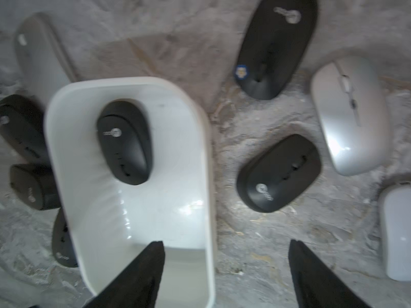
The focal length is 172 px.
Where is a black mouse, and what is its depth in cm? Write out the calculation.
Pixel: (125, 144)
Endpoints: (101, 148), (150, 137)
Span in the image = √((150 − 101)² + (148 − 137)²) = 50 px
Physical span ≈ 6.1 cm
Depth = focal length × physical span ÷ span in the image = 172 × 6.1 ÷ 50 = 21.0 cm
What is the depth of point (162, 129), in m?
0.22
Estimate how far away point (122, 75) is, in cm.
21.3
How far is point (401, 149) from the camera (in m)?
0.18
